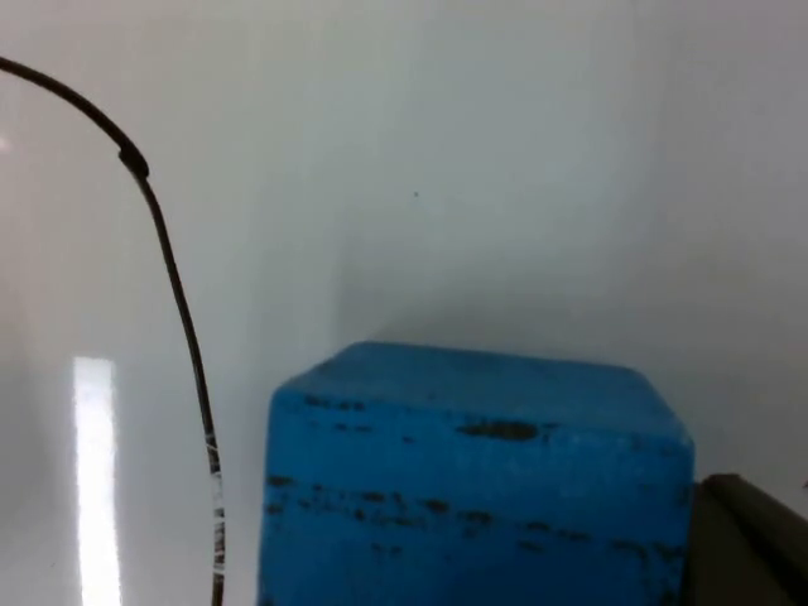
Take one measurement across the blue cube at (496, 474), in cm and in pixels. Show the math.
Physical span ~ 5.2 cm
Edges: (265, 474), (692, 474)
Apparent span = 692 - 265 = 427 px
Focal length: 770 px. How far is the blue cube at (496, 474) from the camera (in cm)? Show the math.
Depth = focal length * physical span / apparent span = 770 * 5.2 / 427 = 9.4 cm
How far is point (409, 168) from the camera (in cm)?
14.4
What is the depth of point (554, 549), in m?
0.092
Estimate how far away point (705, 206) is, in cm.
13.4
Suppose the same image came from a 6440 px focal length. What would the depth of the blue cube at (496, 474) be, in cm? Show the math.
Depth = focal length * physical span / apparent span = 6440 * 5.2 / 427 = 78.4 cm
